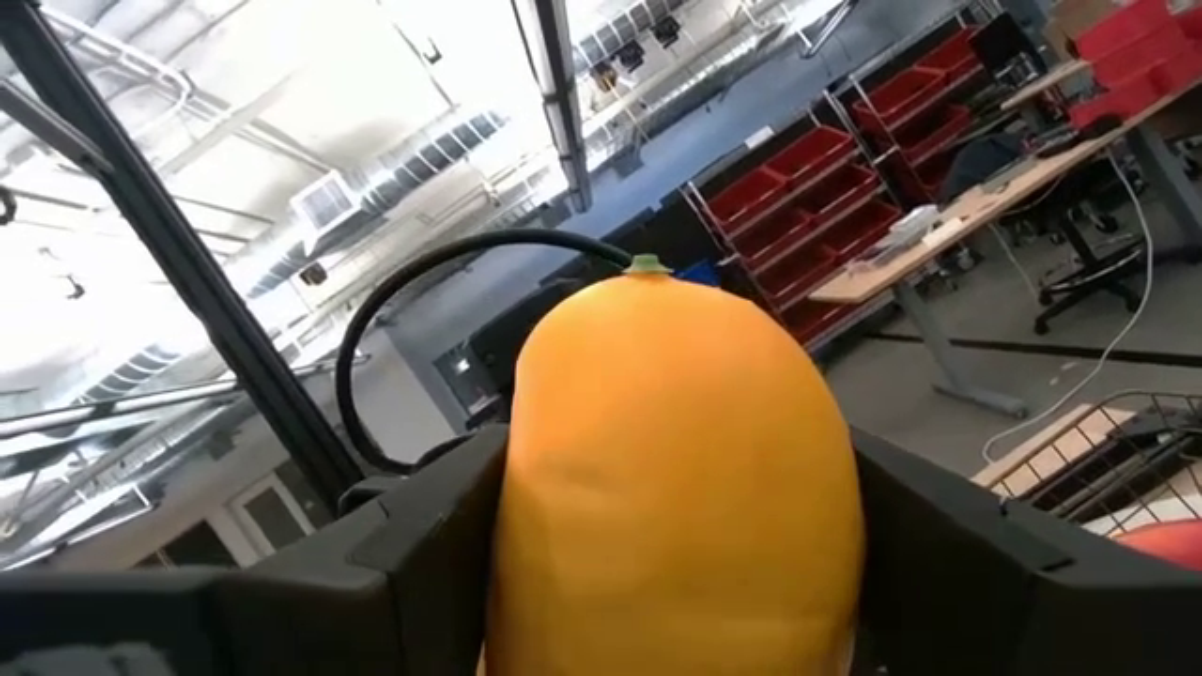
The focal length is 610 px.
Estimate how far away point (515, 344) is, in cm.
25.9
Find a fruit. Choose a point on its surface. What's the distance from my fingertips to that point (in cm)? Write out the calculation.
Where the fingertips would meet: pixel (662, 445), depth ≈ 10.9 cm
Fruit: pixel (678, 562), depth ≈ 7.5 cm
Forward = object depth - fingertip depth = 7.5 - 10.9 = -3.4 cm
Right of the fingertips ≈ -0.1 cm
Down from the fingertips ≈ 0.9 cm
Distance = √(forward² + right² + down²) = √((-3.4)² + (-0.1)² + 0.9²) = 3.5 cm
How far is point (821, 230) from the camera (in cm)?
407.3
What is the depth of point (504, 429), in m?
0.101
